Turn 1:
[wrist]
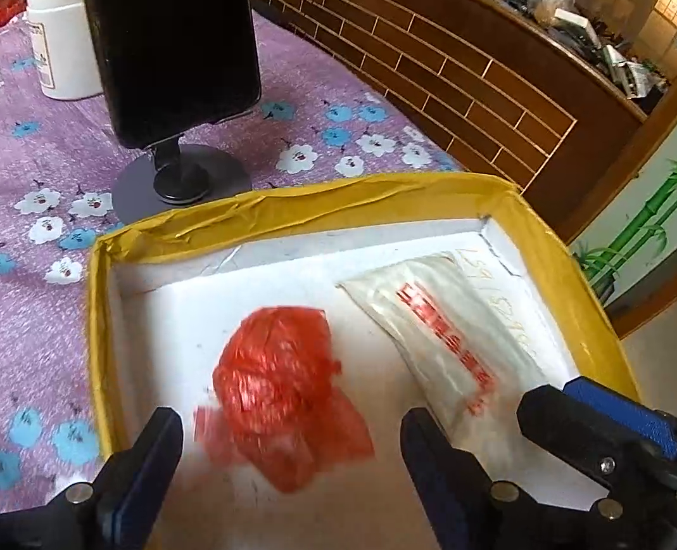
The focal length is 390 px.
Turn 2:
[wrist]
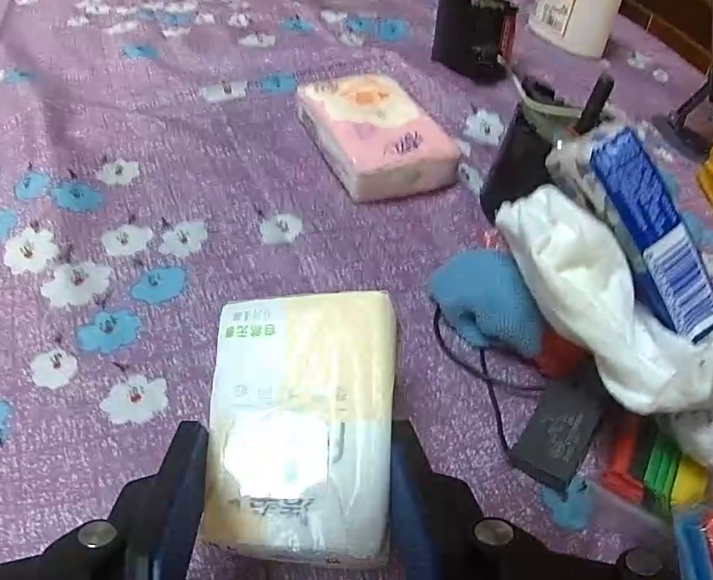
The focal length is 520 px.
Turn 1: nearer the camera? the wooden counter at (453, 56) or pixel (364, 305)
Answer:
Pixel (364, 305).
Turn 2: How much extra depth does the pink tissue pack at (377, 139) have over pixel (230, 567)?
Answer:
4 inches.
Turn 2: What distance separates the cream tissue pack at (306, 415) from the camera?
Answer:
4 inches.
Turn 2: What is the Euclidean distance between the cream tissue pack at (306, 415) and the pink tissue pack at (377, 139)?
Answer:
6 inches.
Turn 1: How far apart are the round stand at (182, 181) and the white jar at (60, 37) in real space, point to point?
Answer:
6 inches.
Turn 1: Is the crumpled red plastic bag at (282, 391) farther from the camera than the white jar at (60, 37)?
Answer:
Nope.
